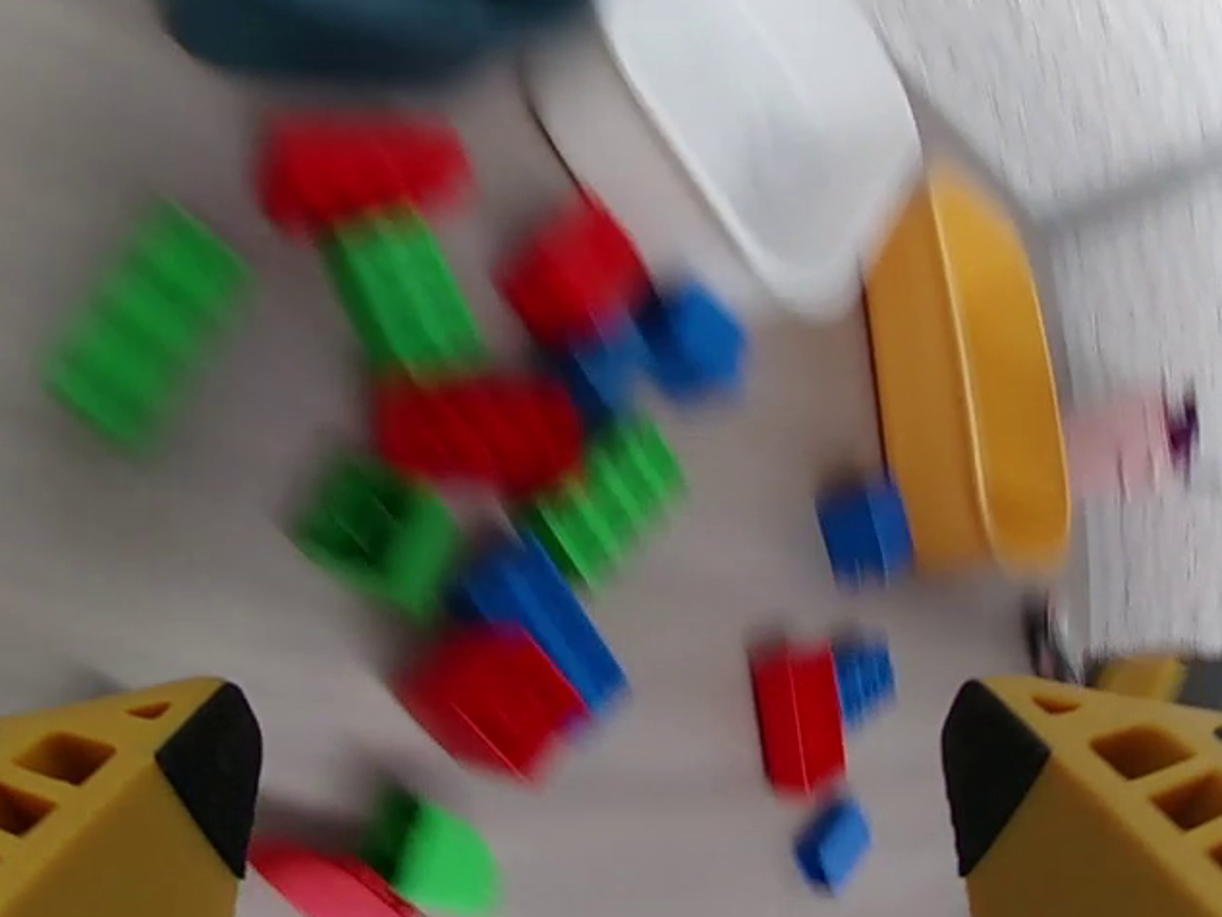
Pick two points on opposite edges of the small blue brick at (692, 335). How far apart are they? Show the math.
Actual size ≈ 4.7 cm
Edges: (681, 284), (707, 397)
Size in pixels = √((707 - 681)² + (397 - 284)²) = 116 px
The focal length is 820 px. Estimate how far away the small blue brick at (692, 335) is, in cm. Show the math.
Distance from the camera = focal length · actual size / size in pixels = 820 · 4.7 / 116 = 33.2 cm
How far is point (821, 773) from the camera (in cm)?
30.7
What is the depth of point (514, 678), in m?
0.213
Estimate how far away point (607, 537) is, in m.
0.274
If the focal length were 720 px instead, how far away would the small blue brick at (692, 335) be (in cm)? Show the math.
Distance from the camera = focal length · actual size / size in pixels = 720 · 4.7 / 116 = 29.2 cm
